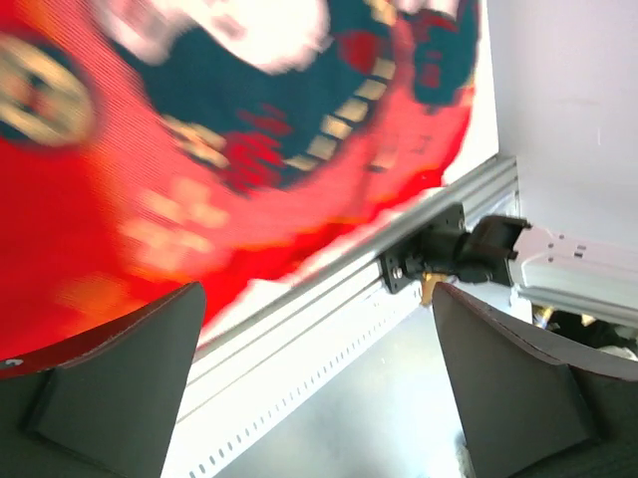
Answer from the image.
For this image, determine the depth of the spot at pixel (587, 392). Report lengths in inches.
Approximately 2.5 inches.

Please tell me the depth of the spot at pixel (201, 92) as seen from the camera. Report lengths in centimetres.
Approximately 32.7 centimetres.

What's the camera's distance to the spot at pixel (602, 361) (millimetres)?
Approximately 76 millimetres.

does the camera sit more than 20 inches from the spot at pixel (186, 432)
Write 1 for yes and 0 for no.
0

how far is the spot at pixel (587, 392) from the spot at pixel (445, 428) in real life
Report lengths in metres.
Approximately 0.753 metres.

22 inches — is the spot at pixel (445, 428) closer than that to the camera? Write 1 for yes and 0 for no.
0

